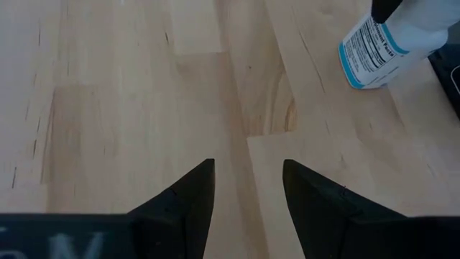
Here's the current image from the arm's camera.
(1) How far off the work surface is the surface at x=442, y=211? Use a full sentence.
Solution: Measured up from the work surface, the surface at x=442, y=211 is at 0.0 cm.
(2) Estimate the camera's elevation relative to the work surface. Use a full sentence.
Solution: The camera is 17.0 cm above the work surface.
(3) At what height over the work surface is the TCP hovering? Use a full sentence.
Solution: To bring its tips level with the work surface, the hand must descend 6.2 cm.
